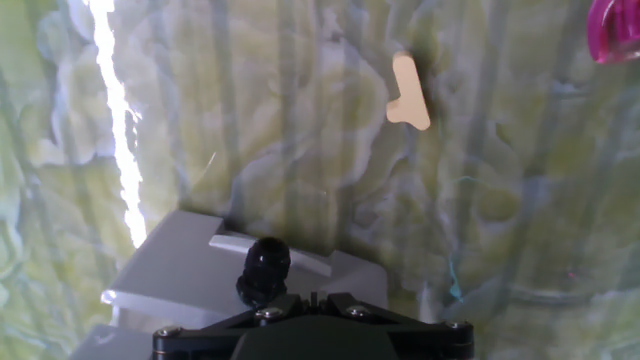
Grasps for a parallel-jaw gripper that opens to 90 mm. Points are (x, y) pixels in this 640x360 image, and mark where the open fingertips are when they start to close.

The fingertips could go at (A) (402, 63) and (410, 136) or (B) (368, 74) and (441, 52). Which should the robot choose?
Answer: B

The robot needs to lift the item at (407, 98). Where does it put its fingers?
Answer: [[359, 61], [456, 126]]

